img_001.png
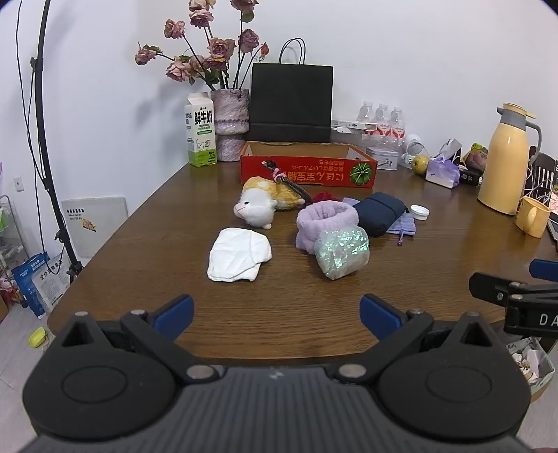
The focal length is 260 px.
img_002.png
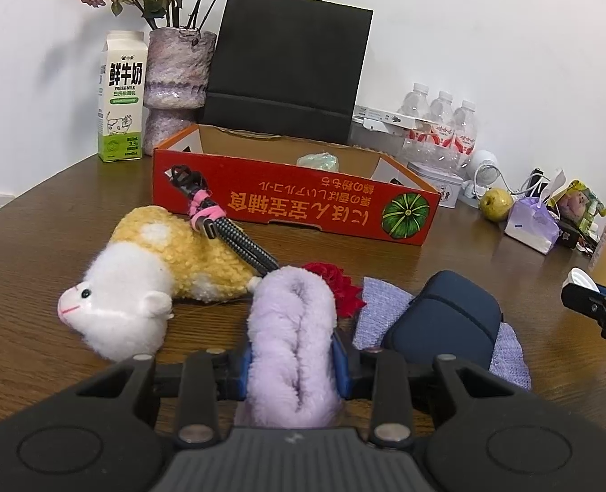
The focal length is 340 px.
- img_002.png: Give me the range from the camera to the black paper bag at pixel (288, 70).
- 510mm
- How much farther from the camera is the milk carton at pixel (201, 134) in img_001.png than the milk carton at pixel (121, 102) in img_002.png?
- 264mm
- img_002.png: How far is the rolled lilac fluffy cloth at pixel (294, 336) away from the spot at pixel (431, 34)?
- 725mm
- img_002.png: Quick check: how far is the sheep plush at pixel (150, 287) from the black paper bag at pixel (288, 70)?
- 473mm
